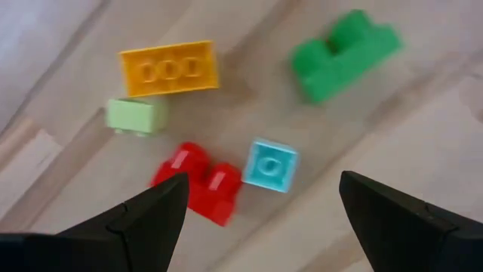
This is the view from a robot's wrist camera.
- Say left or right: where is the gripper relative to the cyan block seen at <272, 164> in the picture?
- left
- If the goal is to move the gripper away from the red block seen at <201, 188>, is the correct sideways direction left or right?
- right
